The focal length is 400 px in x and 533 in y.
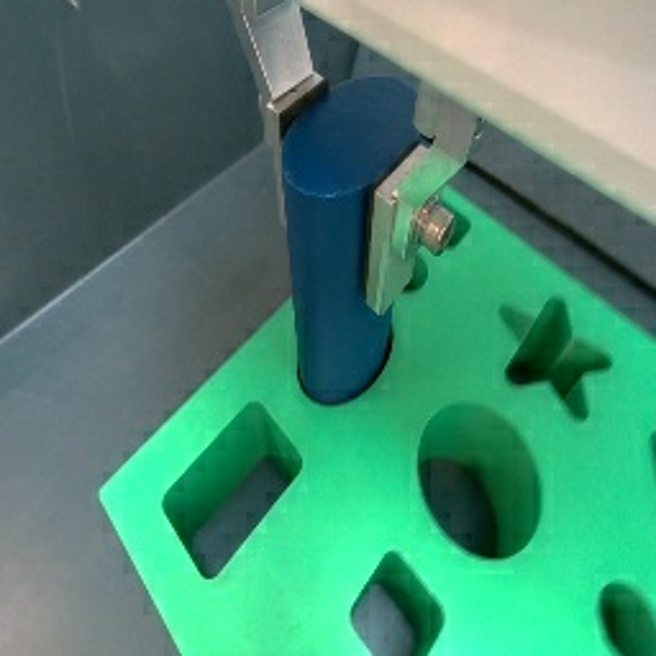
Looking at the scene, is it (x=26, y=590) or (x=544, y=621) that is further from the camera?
(x=26, y=590)

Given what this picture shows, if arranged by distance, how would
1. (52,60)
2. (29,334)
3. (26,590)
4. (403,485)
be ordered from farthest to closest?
(29,334) > (52,60) > (26,590) > (403,485)

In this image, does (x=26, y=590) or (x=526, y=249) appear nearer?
(x=26, y=590)

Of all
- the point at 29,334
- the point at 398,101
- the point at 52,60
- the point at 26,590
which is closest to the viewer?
the point at 398,101

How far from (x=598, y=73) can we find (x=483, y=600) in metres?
0.139

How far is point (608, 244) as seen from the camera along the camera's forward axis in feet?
0.959

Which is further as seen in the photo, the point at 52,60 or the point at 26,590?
the point at 52,60

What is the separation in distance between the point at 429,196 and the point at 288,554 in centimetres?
11.3

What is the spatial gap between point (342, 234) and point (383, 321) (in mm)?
48

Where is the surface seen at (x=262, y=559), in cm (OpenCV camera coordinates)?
(-2.3, 6.8, 15.5)

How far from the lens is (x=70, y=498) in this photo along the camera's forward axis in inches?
8.36

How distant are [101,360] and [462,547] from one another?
0.228 metres

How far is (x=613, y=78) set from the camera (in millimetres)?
62

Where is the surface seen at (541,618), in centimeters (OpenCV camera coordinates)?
(8.2, 8.1, 14.7)

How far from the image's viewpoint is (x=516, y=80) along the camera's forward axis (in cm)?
7.1

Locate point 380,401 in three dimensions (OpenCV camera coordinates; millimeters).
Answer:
(28, 26, 187)

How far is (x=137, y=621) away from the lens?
0.615ft

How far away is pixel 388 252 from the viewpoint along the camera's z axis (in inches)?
4.74

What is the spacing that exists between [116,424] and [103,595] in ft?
0.229

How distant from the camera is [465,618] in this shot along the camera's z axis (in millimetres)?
146

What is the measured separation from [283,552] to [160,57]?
0.244 m

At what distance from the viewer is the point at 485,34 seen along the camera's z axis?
0.236 feet

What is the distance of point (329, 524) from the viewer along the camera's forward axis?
0.161 metres
